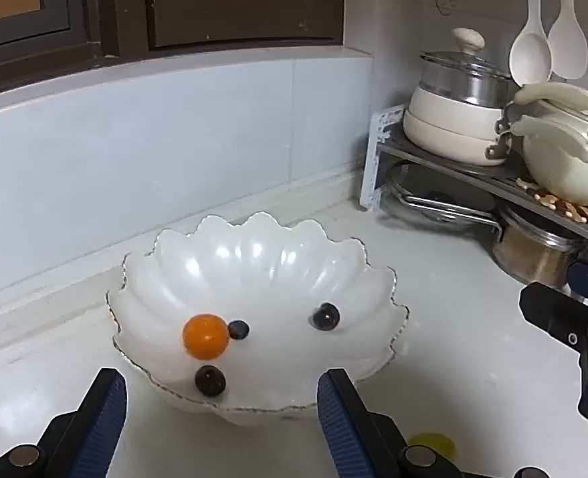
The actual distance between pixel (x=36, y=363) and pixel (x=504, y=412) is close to 489 millimeters.
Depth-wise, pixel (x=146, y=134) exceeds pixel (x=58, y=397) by 93 millimeters.
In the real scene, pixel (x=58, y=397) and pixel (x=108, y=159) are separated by 249 millimeters, point to point.
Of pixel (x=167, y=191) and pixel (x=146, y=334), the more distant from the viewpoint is pixel (x=167, y=191).
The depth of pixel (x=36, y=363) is 352 millimeters.
